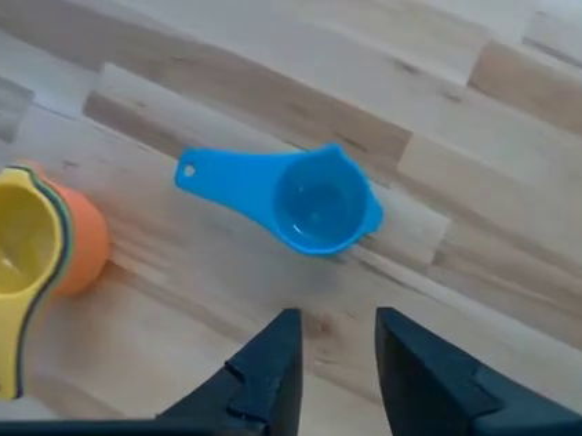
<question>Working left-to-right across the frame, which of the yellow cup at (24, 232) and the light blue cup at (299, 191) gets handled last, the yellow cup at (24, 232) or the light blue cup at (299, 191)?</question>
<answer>the light blue cup</answer>
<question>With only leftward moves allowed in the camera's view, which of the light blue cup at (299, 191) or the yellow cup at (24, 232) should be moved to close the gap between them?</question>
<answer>the light blue cup</answer>
